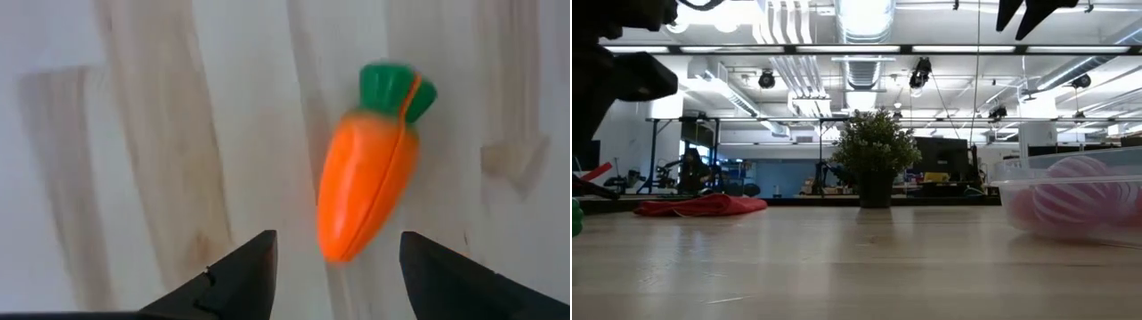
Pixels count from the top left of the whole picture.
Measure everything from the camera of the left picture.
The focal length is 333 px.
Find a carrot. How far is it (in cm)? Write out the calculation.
Pixel: (370, 169)
Endpoints: (342, 263), (400, 65)
Span in the image = √((400 − 342)² + (263 − 65)²) = 206 px
True span ≈ 8.6 cm
Depth = focal length × true span / span in the image = 333 × 8.6 / 206 = 13.9 cm
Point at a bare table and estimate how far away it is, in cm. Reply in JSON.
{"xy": [133, 154], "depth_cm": 17.6}
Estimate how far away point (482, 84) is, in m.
0.192
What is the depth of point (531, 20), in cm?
19.1
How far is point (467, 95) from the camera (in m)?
0.192
